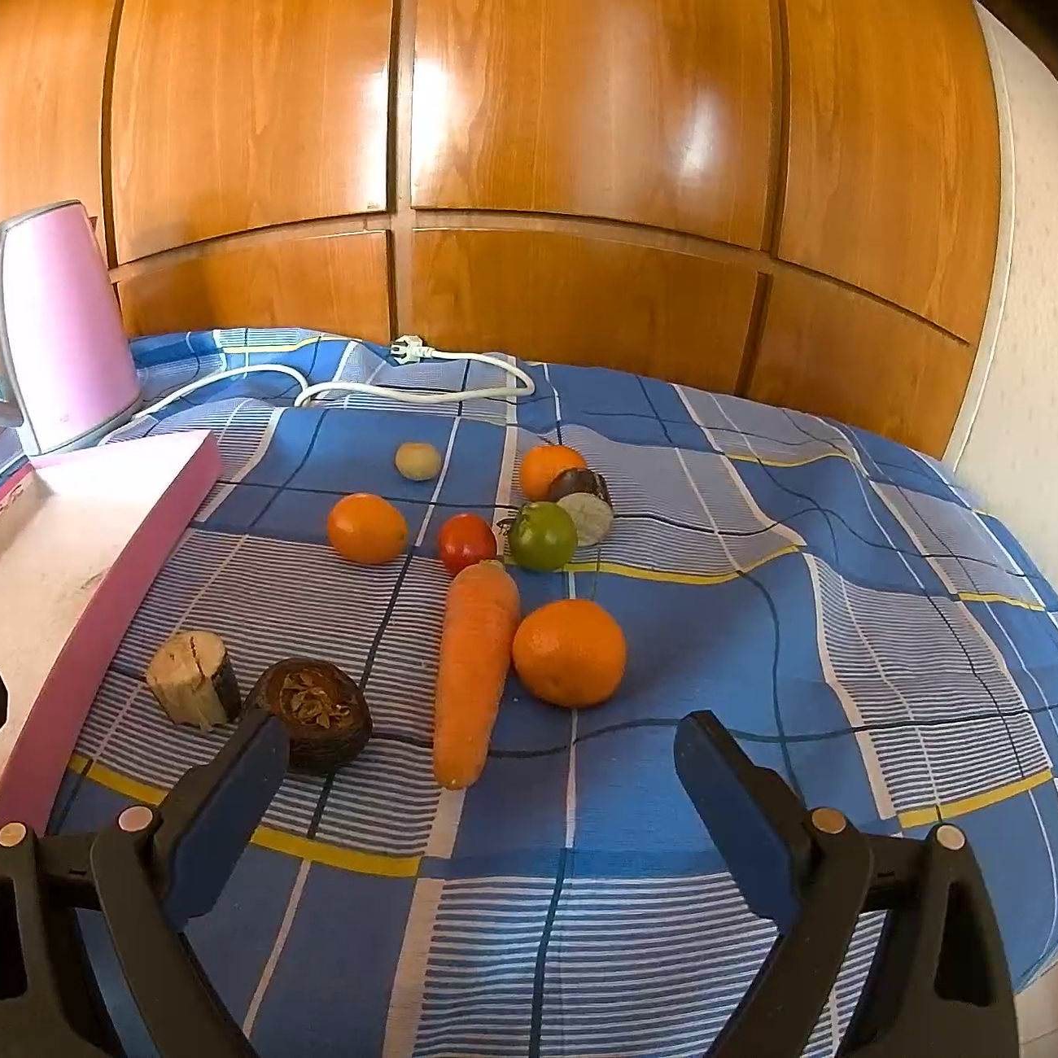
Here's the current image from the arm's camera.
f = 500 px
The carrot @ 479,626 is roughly 23 millimetres across.
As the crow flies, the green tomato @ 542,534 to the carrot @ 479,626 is 66 millimetres.
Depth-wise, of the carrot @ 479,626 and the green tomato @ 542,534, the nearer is the carrot.
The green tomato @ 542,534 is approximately 32 millimetres in width.
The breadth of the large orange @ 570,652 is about 39 millimetres.
